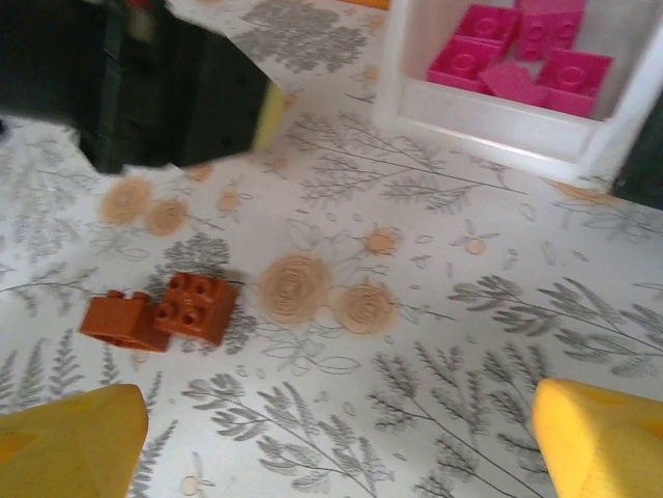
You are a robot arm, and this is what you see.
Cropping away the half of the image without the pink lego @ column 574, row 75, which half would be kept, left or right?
Right.
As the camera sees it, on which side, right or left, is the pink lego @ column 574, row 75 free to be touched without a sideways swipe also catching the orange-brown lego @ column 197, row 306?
Right.
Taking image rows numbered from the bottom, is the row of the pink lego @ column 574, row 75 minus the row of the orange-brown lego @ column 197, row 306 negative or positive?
Positive.
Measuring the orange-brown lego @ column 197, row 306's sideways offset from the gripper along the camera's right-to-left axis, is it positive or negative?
Positive.
